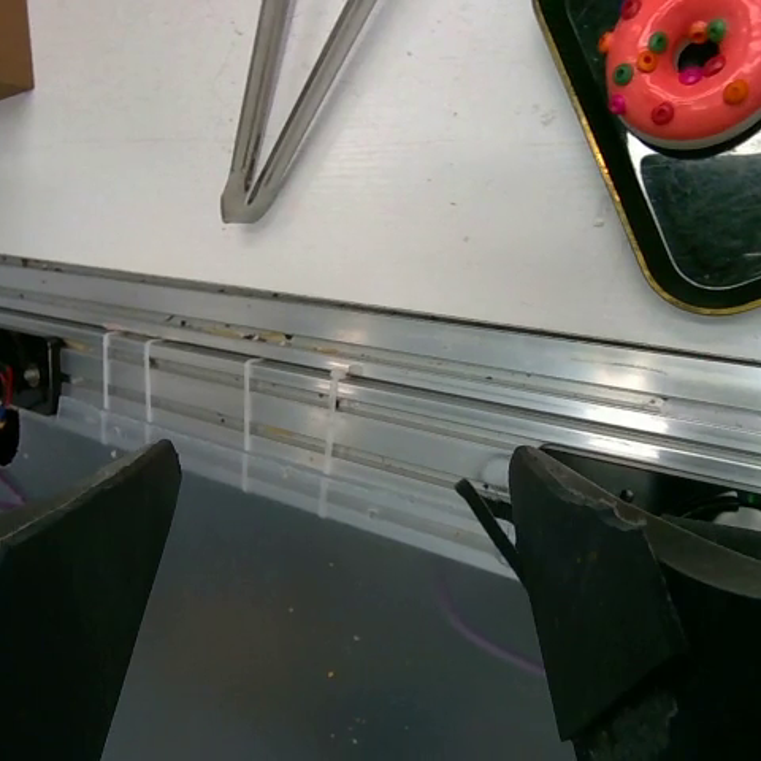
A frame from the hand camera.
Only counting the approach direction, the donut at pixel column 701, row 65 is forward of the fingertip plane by 6.5 in.
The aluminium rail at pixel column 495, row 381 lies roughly 7.7 in from the fingertips.
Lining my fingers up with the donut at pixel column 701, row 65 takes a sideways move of 5.2 in to the right.
